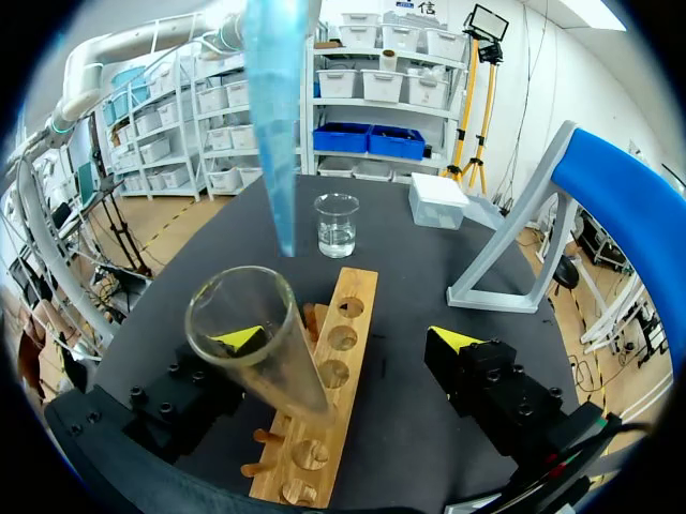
Query: What's farther from the viewpoint: the rack at <333, 375> or the point at <155, 257>? Reply in plain English.
Result: The more distant is the point at <155, 257>.
Query: I need to know which of the point at <337, 338> and the point at <193, 187> is farther from the camera. Reply in plain English.
Result: The point at <193, 187> sits farther back.
Query: Please report the distance between the lens and the point at <321, 260>. [inches] Reply in plain English.
Result: The depth is 13.8 in.
Query: the point at <318, 331> vs the point at <345, 379>, which is further away
Reply in plain English.
Result: The point at <318, 331>, by depth.
Query: What distance is the point at <378, 438> from the camera at? [inches] Reply in plain English.
Result: Depth: 6.2 in.
